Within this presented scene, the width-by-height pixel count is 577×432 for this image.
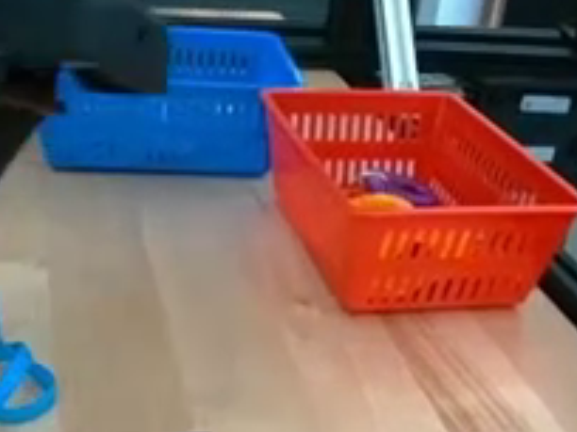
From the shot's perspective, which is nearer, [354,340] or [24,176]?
[354,340]

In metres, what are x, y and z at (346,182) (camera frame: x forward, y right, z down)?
(0.519, 0.031, -0.018)

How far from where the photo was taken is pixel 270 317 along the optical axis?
398 millimetres

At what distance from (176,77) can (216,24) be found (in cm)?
18.9

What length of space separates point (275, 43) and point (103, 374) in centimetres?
29.5

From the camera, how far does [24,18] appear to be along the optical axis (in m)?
0.287

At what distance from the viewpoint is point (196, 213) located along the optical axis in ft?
1.589

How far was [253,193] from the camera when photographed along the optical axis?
515 millimetres

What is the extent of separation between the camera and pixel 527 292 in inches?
16.59

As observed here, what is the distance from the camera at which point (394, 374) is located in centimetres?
37.0

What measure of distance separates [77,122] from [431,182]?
0.197 metres

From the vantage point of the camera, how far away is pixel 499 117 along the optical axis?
2.602ft

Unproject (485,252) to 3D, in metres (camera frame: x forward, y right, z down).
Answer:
(0.399, 0.084, 0.017)

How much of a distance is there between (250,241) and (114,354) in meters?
0.121

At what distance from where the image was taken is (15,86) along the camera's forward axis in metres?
0.296

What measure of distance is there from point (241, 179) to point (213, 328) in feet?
0.528

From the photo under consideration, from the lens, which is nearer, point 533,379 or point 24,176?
point 533,379

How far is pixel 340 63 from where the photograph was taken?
0.740m

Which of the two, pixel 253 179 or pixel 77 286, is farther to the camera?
pixel 253 179

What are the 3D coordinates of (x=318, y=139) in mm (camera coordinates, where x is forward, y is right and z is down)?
(508, 15, -40)

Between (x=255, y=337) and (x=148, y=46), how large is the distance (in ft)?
0.465
